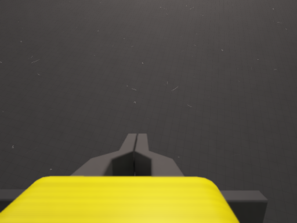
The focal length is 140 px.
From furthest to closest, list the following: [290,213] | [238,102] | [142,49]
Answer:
[142,49]
[238,102]
[290,213]

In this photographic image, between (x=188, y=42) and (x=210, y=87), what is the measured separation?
16.2cm

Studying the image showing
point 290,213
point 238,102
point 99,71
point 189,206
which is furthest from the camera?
point 99,71

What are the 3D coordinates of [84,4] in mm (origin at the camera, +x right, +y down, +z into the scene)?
(-233, -388, 503)

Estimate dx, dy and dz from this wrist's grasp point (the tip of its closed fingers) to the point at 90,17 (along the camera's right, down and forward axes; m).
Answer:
(-0.182, -0.340, 0.339)

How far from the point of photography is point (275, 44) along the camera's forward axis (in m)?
0.384

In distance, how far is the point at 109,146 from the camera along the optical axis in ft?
0.820

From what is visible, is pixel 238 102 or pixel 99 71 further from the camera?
pixel 99 71

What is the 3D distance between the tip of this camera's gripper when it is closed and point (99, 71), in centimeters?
27.7

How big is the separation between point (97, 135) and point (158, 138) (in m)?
0.114

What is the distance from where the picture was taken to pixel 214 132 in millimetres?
261

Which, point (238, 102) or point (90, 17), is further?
point (90, 17)

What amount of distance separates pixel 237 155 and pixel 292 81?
24.3cm

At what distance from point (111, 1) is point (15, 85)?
1.418 feet

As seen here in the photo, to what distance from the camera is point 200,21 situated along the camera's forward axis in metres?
0.444

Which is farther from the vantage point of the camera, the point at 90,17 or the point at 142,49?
the point at 90,17

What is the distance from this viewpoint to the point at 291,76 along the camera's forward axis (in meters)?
0.326

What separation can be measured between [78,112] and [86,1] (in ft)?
1.561

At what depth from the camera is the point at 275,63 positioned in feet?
1.145

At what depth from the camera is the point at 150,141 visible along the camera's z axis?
25.3 cm

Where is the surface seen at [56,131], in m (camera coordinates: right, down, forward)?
(-0.175, 0.038, 0.264)

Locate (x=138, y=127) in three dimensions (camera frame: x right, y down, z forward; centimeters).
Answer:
(-1.9, 3.2, 26.6)

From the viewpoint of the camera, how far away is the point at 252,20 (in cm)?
44.5

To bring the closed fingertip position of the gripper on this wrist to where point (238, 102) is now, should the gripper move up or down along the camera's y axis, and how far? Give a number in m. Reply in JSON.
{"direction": "up", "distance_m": 0.047}

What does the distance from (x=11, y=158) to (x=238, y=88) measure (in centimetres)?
46.3

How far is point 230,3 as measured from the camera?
1.636 ft

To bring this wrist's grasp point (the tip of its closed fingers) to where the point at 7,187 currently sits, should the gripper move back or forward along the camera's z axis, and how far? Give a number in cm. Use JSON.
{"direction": "forward", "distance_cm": 9.9}
